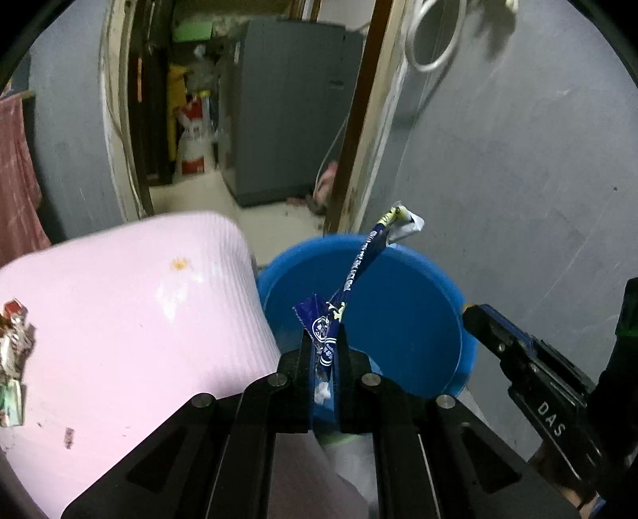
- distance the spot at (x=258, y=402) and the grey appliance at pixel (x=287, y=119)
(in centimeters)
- Close to 100.7 cm.
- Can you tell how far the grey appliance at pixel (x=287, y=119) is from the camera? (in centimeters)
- Roughly 83.9 cm from the viewpoint.
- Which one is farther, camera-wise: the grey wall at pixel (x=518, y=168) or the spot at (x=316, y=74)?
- The spot at (x=316, y=74) is the more distant one.
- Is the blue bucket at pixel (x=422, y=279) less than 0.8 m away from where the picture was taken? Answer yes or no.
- Yes.
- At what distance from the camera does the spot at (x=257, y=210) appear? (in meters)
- Somewhere near 1.092 m.
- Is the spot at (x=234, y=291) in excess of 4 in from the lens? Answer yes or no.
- Yes.
